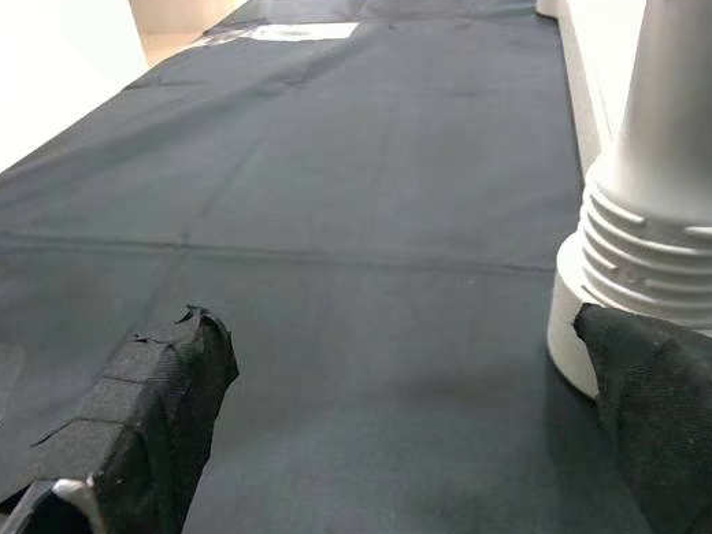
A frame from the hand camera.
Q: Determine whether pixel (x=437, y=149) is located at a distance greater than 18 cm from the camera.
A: yes
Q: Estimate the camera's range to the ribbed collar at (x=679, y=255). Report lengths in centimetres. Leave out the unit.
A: 13.6
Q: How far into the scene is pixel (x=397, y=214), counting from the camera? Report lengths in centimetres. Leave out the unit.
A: 28.3
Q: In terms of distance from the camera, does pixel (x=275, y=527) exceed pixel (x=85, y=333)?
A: no
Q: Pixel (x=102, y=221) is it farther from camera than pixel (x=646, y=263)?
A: yes
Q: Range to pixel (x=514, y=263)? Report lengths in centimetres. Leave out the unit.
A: 24.3
